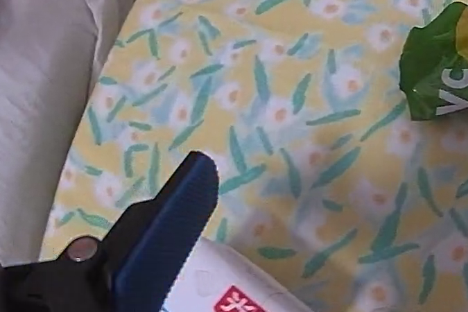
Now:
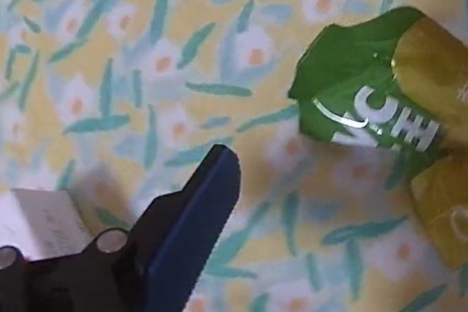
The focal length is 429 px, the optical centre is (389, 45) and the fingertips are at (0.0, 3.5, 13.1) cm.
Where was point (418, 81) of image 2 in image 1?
out of view
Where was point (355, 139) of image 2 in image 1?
[452, 106]
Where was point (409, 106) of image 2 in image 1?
out of view
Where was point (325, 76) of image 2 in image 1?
[418, 69]
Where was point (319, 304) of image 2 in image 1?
out of view
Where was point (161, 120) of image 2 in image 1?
[296, 156]
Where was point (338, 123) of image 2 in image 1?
[437, 99]
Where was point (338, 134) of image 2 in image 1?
[439, 108]
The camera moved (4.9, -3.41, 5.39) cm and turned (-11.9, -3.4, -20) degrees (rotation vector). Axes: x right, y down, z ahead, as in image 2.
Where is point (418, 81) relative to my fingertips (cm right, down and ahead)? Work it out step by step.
In image 1: out of view, so can't triangulate
Depth ≈ 14.1 cm
Right of the camera = (x − centre x) × depth / focal length = (418 − 389) × 14.1 / 429 = 1.0 cm
Down from the camera = (y − centre y) × depth / focal length = (81 − 45) × 14.1 / 429 = 1.2 cm
Offset = (right, down, depth) − fingertips = (1.0, 1.2, 14.1) − (0.0, 3.5, 13.1) = (1.0, -2.3, 1.0) cm
Between the fingers? no
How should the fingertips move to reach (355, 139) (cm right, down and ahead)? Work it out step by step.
In image 1: (452, 106)
Lens distortion: small
Corrected for the turn = (452, 106) rotated by (11.9, 3.4, 20) degrees = (468, 41)
Disparity in x = 468 − 355 = 113 px
Pixels from centre = 468 − 389 = 79 px
Depth = (focal length × move right − pixels from centre × move ahead) / disparity = (429 × 4.9 − 79 × 5.39) / 113 = (2102.1 − 425.81) / 113 = 1676.29 / 113 = 14.8 cm
Right of the camera = (x − centre x) × depth / focal length = (355 − 389) × 14.8 / 429 = -1.2 cm
Down from the camera = (y − centre y) × depth / focal length = (139 − 45) × 14.8 / 429 = 3.2 cm
Offset = (right, down, depth) − fingertips = (-1.2, 3.2, 14.8) − (0.0, 3.5, 13.1) = (-1.2, -0.3, 1.7) cm
Between the fingers? no
